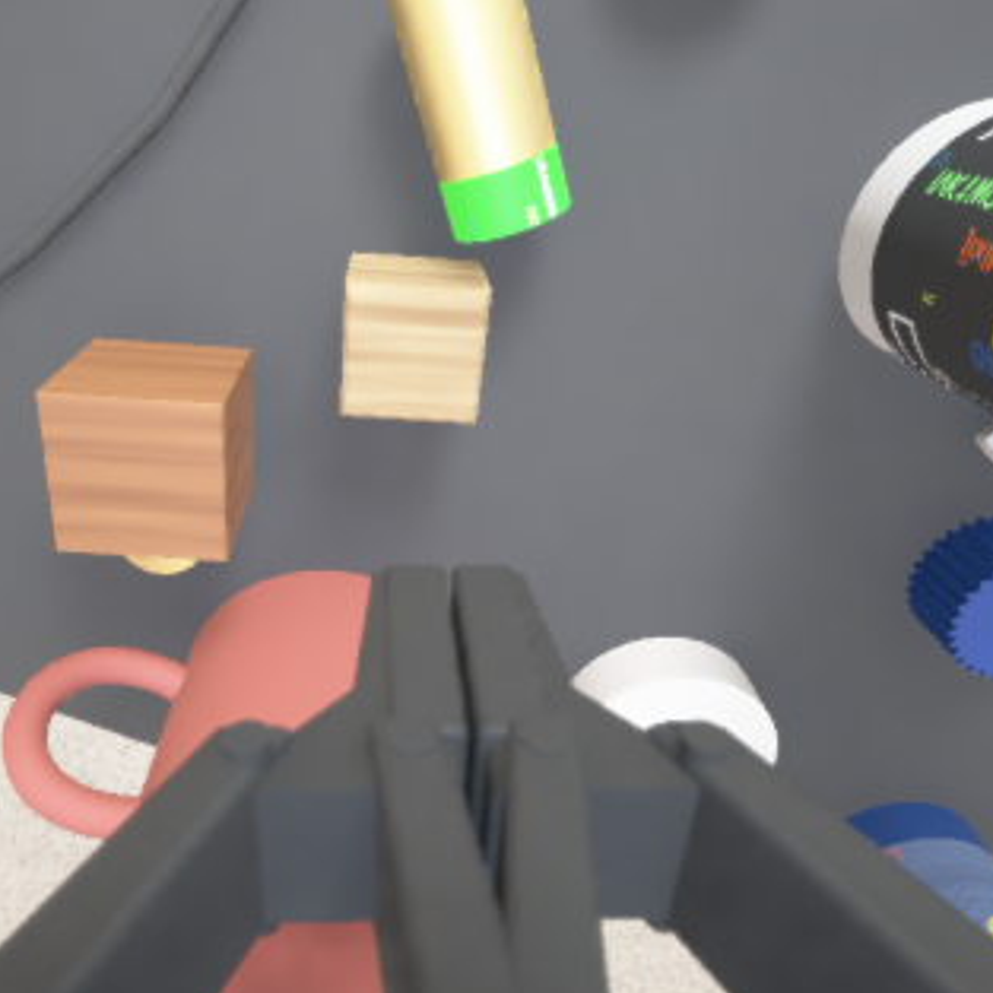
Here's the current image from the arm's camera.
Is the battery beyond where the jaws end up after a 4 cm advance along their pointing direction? yes
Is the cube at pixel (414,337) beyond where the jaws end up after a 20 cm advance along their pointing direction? no
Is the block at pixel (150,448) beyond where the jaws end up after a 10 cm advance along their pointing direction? no
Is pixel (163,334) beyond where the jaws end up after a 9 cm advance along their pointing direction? yes
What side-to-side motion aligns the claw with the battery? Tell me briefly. It's 1.2 cm to the right.
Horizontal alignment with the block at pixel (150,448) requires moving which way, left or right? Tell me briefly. left
